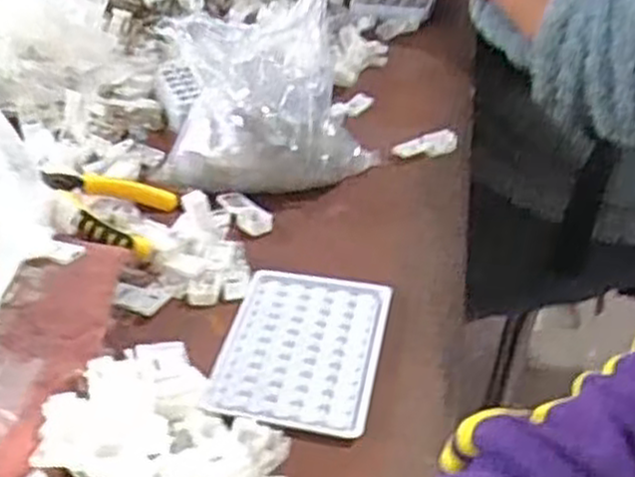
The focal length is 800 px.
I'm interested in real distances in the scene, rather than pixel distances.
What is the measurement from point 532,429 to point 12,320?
299mm

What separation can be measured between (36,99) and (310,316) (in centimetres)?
38.2

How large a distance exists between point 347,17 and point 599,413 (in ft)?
2.127

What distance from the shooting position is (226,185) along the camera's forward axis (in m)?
0.641

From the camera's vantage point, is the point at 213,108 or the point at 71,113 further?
the point at 71,113

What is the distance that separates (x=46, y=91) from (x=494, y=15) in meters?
0.471

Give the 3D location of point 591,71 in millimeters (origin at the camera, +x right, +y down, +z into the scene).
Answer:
(240, -147, 720)

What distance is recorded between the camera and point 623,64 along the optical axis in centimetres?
69.6

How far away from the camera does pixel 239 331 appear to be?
0.520 meters

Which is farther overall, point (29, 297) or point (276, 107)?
point (276, 107)

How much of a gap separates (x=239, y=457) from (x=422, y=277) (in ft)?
0.709

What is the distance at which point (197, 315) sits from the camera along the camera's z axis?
536 mm

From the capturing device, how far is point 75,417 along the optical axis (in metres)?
0.422

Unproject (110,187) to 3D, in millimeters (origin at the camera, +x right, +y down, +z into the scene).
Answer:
(-166, -41, 627)

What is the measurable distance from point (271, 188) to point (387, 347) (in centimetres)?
18.5

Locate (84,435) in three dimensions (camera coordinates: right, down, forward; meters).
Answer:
(-0.123, 0.104, 0.416)

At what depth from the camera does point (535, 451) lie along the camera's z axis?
338 millimetres

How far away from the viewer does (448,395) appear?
1.594 ft

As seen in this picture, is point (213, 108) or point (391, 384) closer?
point (391, 384)

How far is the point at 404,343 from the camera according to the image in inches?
20.60

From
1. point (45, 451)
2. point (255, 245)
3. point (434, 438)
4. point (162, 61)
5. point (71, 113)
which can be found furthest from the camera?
point (162, 61)

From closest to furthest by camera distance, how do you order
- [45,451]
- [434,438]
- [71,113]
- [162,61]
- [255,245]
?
1. [45,451]
2. [434,438]
3. [255,245]
4. [71,113]
5. [162,61]

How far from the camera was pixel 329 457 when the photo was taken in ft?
1.450
